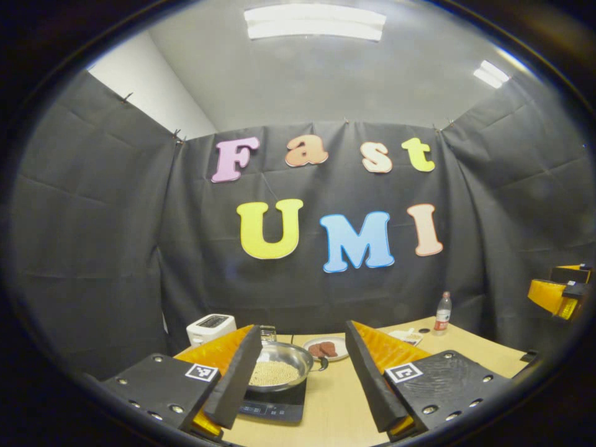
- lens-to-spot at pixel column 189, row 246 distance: 995 millimeters
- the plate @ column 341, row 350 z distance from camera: 645 millimeters
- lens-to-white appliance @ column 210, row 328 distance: 590 millimeters
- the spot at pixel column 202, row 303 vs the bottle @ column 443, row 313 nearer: The bottle @ column 443, row 313
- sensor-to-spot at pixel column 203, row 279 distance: 964 millimeters
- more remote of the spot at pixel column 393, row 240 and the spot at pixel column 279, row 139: The spot at pixel column 279, row 139
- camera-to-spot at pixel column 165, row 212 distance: 1032 millimeters
